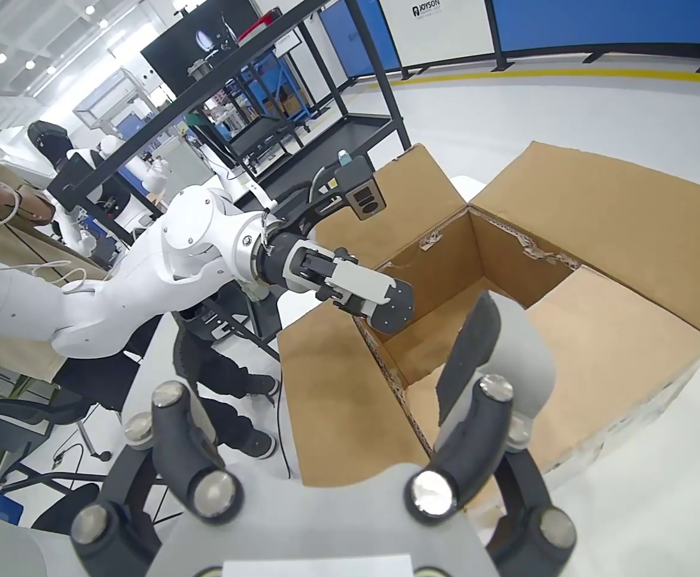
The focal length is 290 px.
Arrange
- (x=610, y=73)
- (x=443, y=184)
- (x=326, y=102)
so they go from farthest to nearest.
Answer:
(x=326, y=102) → (x=610, y=73) → (x=443, y=184)

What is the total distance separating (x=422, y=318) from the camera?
1.773 ft

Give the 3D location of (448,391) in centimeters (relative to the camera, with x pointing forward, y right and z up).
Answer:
(9.0, 2.9, -3.2)

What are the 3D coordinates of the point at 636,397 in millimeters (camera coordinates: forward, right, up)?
(214, 214, -82)

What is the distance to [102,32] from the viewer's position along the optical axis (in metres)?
3.394

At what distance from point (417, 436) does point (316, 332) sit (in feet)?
0.633

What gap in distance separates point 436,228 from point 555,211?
0.495ft

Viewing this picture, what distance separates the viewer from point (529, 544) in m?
0.062

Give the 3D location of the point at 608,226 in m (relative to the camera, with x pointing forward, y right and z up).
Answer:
(0.294, 0.264, 0.061)

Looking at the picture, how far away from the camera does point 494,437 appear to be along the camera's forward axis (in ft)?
0.227

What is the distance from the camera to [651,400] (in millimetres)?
222

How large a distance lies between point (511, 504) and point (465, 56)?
3.390 m

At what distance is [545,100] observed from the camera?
183.6cm

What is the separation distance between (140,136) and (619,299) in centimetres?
85.1

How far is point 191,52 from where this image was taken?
2678 mm

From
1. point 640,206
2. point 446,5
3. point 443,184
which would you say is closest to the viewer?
point 640,206

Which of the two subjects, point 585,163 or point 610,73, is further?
point 610,73

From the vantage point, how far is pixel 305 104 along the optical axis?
3511 mm

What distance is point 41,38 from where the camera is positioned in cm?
314.0

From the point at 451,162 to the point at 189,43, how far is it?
283.1 cm

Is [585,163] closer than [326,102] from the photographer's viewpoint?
Yes

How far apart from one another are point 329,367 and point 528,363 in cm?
30.4

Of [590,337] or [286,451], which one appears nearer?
[590,337]
